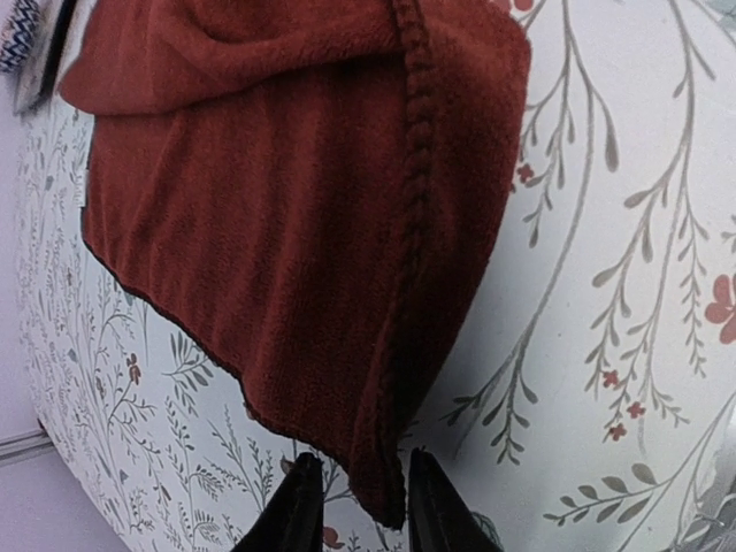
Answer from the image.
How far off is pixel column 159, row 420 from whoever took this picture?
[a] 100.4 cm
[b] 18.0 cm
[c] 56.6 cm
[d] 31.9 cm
b
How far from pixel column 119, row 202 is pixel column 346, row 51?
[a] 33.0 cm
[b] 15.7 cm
b
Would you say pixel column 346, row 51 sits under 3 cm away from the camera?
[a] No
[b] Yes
a
